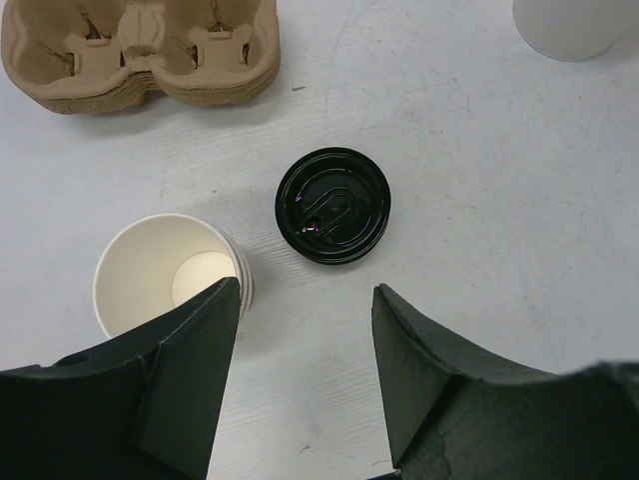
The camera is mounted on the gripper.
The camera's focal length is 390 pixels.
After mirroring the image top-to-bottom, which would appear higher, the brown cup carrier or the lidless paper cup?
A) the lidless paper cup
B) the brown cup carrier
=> A
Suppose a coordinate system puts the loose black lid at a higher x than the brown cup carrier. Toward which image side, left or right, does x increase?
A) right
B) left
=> A
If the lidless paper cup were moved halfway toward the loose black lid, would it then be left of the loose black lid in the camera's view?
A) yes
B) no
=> A
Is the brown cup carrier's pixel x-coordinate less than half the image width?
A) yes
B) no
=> A
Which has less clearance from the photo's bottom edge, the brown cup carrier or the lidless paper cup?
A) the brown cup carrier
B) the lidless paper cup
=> B
